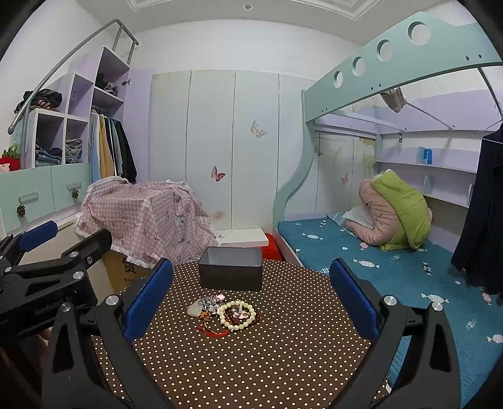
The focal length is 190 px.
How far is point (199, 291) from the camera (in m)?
0.407
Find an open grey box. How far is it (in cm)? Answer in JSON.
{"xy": [231, 272], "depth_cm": 40.4}
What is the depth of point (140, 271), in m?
0.950
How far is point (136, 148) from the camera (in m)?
1.398
